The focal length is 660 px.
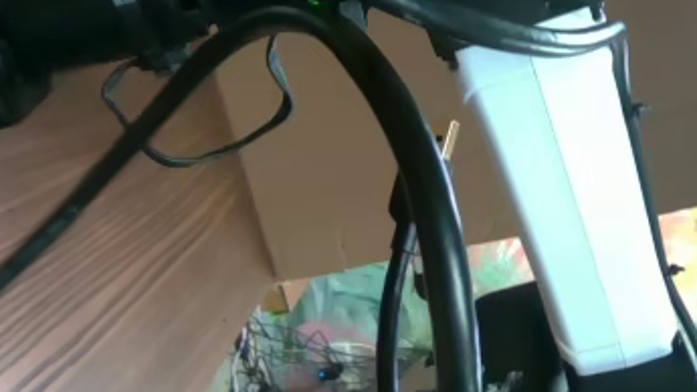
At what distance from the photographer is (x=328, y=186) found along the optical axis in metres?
0.94

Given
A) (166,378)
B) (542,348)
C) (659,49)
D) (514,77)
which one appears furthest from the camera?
(659,49)

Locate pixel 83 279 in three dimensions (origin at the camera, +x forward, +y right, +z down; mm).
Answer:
(607, -221, 71)

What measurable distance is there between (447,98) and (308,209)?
25.9cm

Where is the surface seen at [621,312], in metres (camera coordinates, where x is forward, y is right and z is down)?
(0.273, 0.119, 0.051)

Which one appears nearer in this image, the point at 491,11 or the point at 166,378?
the point at 491,11

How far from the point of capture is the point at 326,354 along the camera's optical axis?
9.269 ft

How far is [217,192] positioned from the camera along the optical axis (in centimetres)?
87.1

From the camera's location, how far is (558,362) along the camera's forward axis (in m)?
0.32

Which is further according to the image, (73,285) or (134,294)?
(134,294)

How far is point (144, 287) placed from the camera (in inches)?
27.05

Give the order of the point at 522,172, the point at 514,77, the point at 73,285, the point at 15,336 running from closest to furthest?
the point at 514,77 → the point at 522,172 → the point at 15,336 → the point at 73,285

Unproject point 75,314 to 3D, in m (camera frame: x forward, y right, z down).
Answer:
(0.589, -0.221, 0.098)

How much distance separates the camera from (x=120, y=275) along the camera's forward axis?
656mm

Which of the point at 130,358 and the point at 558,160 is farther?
the point at 130,358

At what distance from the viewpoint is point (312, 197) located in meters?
0.95

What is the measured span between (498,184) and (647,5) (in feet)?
0.99

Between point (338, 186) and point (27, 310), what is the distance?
1.528 feet

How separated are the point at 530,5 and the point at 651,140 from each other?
70.5cm

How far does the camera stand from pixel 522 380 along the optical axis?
0.32 meters

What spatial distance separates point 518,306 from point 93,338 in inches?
15.90

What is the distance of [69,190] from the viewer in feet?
2.00

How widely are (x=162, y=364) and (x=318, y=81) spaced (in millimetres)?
401
